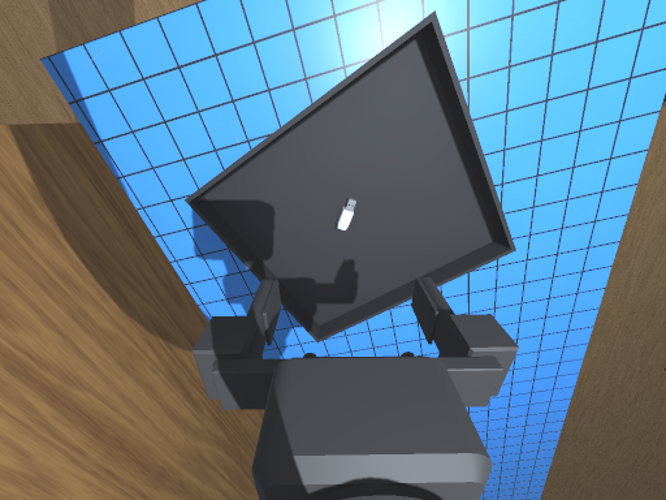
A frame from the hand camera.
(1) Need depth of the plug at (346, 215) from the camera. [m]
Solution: 0.272 m
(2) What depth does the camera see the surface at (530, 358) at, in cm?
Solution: 40.0 cm
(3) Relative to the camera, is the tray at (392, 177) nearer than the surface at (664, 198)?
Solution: Yes
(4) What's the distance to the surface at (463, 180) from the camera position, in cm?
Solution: 26.6 cm
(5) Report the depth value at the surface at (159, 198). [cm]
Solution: 27.8 cm
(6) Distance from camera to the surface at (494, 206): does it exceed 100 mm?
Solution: Yes
